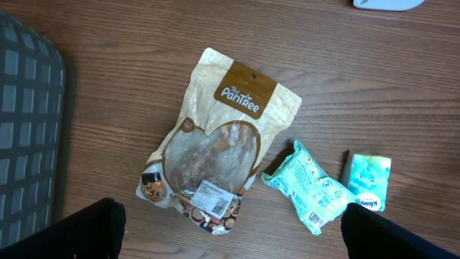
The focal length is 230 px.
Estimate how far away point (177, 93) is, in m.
0.34
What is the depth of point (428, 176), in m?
0.33
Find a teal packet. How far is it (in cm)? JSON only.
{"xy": [320, 197], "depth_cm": 31.0}
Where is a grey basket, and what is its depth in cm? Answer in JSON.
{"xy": [32, 65], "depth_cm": 24.8}
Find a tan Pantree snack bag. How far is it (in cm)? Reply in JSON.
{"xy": [240, 107], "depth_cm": 30.5}
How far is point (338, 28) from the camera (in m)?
0.33
